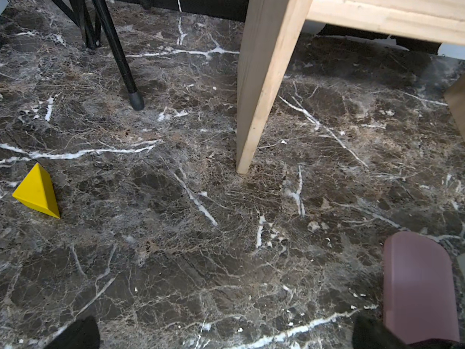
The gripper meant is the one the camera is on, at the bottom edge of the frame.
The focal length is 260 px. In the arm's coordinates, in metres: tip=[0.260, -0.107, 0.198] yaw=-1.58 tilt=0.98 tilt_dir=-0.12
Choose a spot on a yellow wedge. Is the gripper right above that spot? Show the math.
Yellow wedge: at (36, 193)
Where the gripper would land: (200, 334)
Offset right in the image ≈ -0.176 m
Offset up in the image ≈ 0.120 m
Image right, in the arm's axes = (cos(yaw), sin(yaw)) = (cos(-1.58), sin(-1.58)) = (-0.009, -1.000)
Image up, in the arm's axes = (-sin(yaw), cos(yaw)) = (1.000, -0.009)
Move = offset right × image right + offset up × image up = -0.176 × (-0.009, -1.000) + 0.120 × (1.000, -0.009) = (0.122, 0.175) m
Goal = tip + move = (0.260, -0.107) + (0.122, 0.175) = (0.382, 0.068) m
Distance to move = √(0.122² + 0.175²) = 0.213 m
Lined up (within 0.02 m)? 0.213 ≥ 0.02, so no
